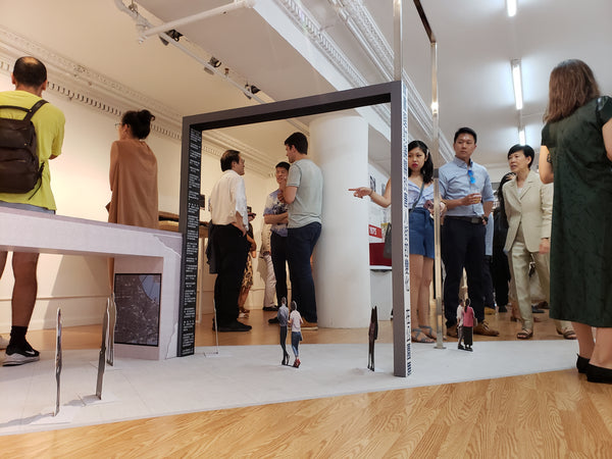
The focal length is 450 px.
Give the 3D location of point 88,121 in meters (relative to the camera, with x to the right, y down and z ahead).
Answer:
(-2.24, -1.11, 4.58)

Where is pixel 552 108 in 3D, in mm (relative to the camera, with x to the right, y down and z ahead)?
(1116, -548, 2021)

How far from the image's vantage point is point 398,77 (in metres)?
2.10

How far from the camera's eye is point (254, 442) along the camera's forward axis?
1.05 meters

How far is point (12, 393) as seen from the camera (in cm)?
151

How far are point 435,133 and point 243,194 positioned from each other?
1559 mm

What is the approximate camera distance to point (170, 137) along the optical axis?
5668mm

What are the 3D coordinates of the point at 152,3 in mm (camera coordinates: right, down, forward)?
(-1034, -1522, 3006)

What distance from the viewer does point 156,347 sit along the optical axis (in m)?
2.21

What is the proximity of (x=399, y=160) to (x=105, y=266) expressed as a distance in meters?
3.72

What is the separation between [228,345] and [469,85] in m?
4.86

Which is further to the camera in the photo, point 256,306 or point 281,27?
point 256,306

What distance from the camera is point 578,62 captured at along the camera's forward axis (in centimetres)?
195

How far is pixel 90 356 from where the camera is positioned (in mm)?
2270

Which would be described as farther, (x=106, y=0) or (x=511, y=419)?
(x=106, y=0)

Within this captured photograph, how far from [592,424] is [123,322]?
80.4 inches

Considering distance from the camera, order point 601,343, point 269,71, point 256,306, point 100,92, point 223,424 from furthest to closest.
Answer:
point 256,306 > point 100,92 > point 269,71 > point 601,343 > point 223,424

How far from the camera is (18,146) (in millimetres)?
1938

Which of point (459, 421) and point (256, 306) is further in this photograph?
point (256, 306)

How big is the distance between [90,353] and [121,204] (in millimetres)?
959

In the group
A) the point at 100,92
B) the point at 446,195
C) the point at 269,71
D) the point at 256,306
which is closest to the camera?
the point at 446,195

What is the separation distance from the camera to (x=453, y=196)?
129 inches

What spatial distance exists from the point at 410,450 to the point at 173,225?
3.98m
